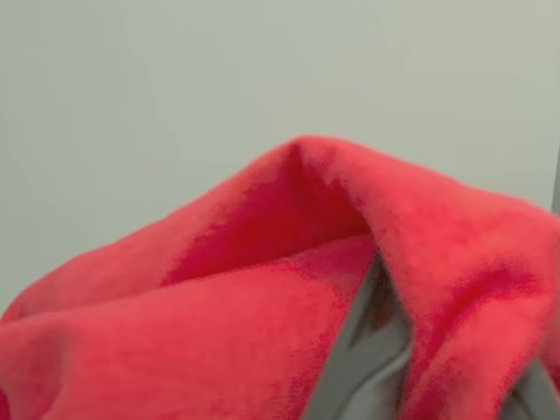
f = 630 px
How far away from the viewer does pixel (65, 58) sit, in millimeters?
547 millimeters
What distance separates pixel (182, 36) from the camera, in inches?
22.4 inches
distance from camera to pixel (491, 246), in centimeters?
8.1 centimeters
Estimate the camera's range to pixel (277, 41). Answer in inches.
23.5 inches
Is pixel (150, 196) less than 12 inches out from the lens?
Nope
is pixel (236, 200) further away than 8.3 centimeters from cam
Yep
